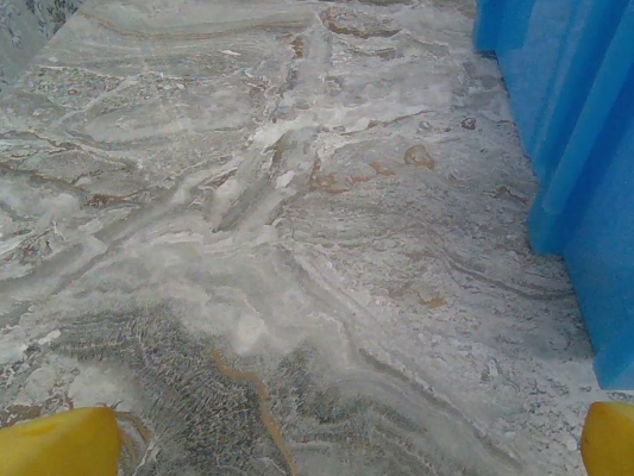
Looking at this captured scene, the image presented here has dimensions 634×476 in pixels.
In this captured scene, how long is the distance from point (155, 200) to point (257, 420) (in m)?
0.111

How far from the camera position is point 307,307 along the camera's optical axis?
0.552 ft

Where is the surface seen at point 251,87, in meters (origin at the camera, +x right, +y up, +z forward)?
(-0.035, 0.081, 0.256)

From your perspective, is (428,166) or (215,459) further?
(428,166)

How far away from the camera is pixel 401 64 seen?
0.257 metres

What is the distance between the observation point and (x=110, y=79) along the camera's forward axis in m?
0.273

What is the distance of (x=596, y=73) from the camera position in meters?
0.128

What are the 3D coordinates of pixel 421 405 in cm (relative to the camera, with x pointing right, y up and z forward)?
(3.3, -5.2, 14.3)

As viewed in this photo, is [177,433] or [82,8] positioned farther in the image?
[82,8]

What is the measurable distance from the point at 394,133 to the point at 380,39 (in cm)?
8.4

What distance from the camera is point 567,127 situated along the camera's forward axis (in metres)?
0.146

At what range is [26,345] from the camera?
17.0cm

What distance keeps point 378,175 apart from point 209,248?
3.09 inches

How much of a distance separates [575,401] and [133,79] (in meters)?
0.267

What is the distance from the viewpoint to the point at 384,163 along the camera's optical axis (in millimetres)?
210

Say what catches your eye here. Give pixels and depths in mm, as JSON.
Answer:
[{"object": "tray wall", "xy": [620, 149], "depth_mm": 120}]

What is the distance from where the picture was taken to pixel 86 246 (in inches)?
7.72

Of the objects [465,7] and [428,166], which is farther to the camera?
[465,7]
